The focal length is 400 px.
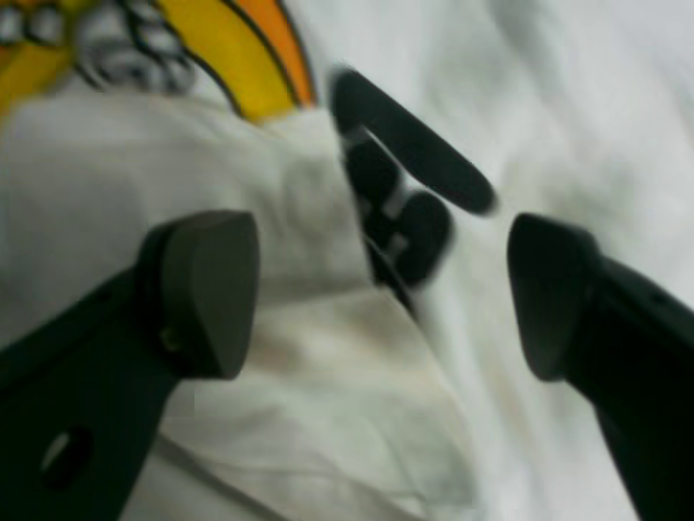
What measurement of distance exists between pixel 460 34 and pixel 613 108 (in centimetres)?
8.1

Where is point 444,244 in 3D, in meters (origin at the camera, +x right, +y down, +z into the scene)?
(0.046, -0.007, 0.183)

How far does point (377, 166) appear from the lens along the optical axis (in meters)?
0.184

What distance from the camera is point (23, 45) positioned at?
0.642 ft

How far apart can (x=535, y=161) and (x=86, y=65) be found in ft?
0.699

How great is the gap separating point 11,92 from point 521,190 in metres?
0.242

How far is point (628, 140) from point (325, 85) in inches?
5.74

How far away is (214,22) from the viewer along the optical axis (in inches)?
7.41

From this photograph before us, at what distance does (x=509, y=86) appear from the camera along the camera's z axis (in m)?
0.179

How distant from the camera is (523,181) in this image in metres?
0.180

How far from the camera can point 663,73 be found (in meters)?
0.181

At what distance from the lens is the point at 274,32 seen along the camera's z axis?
7.30 inches

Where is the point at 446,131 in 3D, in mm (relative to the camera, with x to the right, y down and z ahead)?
(46, -60, 181)

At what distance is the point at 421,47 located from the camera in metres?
0.181

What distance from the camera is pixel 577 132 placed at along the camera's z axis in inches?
6.99

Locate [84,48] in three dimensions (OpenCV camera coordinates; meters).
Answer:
(-0.120, -0.098, 0.192)

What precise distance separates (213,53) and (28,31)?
88mm
